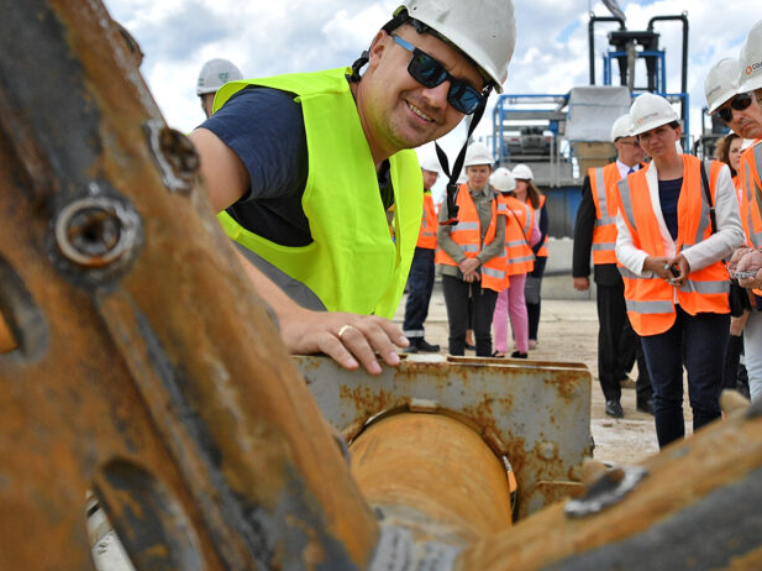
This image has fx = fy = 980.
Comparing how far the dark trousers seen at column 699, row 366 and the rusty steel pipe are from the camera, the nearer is the rusty steel pipe.
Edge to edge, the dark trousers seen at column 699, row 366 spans 33 centimetres.
